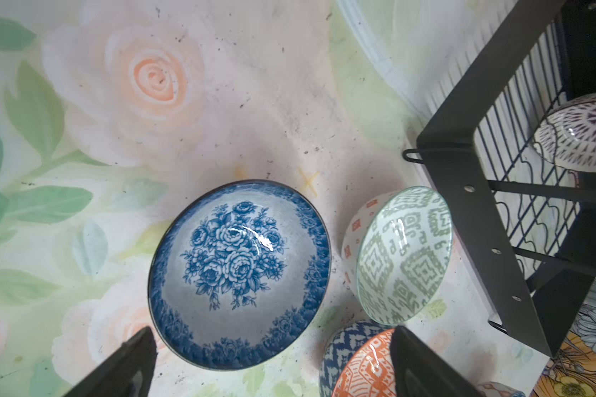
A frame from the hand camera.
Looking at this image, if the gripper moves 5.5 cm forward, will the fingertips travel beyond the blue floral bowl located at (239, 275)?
nope
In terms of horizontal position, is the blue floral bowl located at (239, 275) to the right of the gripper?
nope
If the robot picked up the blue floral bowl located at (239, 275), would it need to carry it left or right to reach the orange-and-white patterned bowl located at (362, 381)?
right
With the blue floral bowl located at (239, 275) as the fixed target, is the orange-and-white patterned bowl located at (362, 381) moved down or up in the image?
up
